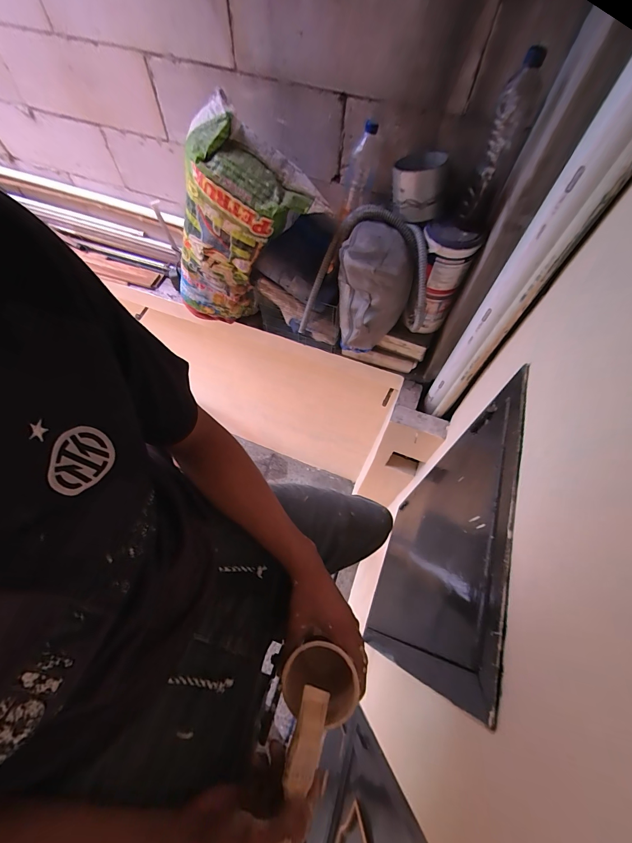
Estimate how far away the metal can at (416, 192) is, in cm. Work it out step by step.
Opposite edges: (419, 152), (419, 224)
Real size ≈ 18.8 cm
Size in pixels = 224 − 152 = 72 px
Focal length ≈ 330 px
Depth = focal length × real size / size in pixels = 330 × 18.8 / 72 = 86.2 cm
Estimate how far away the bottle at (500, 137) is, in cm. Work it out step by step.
Opposite edges: (539, 44), (467, 230)
Real size ≈ 43.8 cm
Size in pixels = √((539 − 467)² + (230 − 44)²) = 199 px
Depth = focal length × real size / size in pixels = 330 × 43.8 / 199 = 72.6 cm
